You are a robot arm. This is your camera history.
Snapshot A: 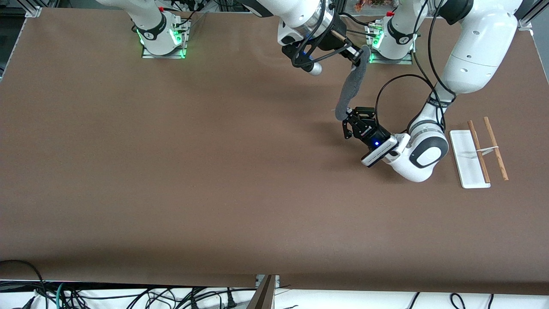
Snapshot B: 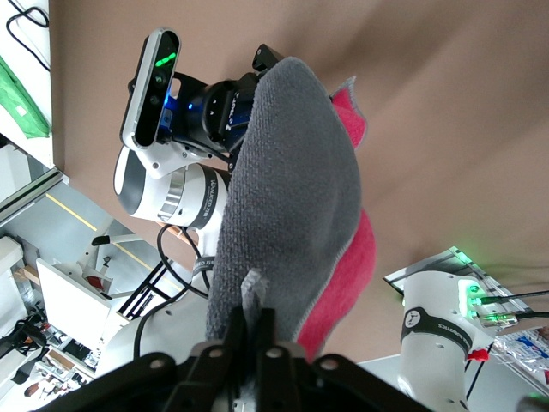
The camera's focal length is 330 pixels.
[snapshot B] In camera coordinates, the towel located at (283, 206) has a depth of 18 cm.
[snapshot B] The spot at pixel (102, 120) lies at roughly 85 cm from the camera.
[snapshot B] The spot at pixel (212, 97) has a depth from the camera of 32 cm.
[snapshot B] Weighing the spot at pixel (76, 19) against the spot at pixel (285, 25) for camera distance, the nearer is the spot at pixel (285, 25).
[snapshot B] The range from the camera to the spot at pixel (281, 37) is 53 cm.
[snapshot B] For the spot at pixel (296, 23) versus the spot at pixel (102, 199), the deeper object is the spot at pixel (102, 199).
